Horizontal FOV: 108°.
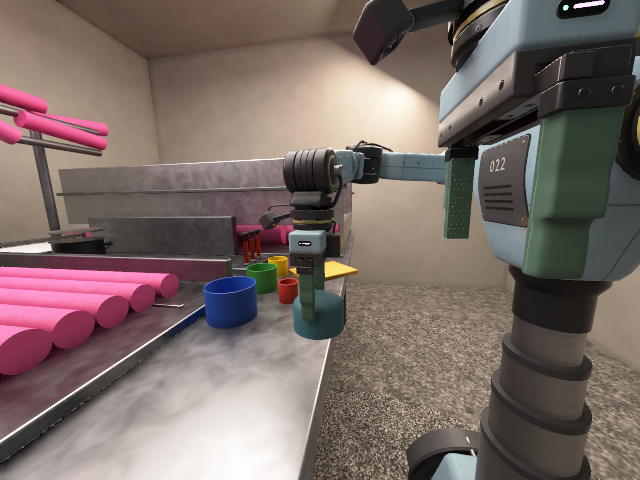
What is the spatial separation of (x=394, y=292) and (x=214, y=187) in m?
2.312

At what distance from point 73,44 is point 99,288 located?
130.83 inches

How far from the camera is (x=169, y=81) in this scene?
315.0cm

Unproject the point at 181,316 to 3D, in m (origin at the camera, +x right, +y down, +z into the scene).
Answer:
(-0.339, 0.188, 0.576)

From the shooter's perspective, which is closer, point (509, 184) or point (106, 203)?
point (509, 184)

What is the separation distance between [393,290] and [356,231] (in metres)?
0.863

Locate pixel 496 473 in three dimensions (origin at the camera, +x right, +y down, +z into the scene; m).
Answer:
(0.347, 0.459, 0.462)

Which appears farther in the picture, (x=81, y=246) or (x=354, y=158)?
(x=81, y=246)

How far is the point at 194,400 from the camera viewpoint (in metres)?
0.369

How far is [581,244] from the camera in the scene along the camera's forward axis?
10.6 cm

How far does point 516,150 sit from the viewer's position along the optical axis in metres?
0.357

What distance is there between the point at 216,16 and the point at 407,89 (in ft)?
7.116

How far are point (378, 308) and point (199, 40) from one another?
3701 millimetres

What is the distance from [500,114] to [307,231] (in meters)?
0.246

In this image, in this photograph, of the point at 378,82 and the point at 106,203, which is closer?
the point at 106,203

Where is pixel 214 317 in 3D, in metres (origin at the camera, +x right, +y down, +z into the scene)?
(-0.258, 0.189, 0.575)

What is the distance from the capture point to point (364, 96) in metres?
2.775

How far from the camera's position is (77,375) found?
384mm

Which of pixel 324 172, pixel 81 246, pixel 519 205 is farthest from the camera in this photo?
pixel 81 246

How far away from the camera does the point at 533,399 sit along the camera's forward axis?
41.4cm

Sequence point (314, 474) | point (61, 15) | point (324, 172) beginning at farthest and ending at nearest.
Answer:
point (61, 15) > point (314, 474) > point (324, 172)

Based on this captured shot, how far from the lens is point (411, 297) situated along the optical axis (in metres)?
2.673

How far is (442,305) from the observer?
2.461m
